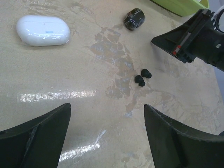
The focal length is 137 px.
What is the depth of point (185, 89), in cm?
41.1
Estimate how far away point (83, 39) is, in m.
0.237
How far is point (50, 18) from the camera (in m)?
0.185
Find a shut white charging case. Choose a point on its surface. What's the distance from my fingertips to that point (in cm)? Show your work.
Where the fingertips would meet: pixel (106, 107), depth ≈ 14.8 cm
Shut white charging case: pixel (43, 30), depth ≈ 17.5 cm
Forward = object depth - fingertip depth = 17.5 - 14.8 = 2.7 cm
Right of the fingertips ≈ -8.4 cm
Down from the fingertips ≈ -9.5 cm
Distance = sqrt(forward^2 + right^2 + down^2) = sqrt(2.7^2 + (-8.4)^2 + (-9.5)^2) = 13.0 cm
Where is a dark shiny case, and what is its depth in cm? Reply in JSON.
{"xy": [135, 18], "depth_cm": 29.8}
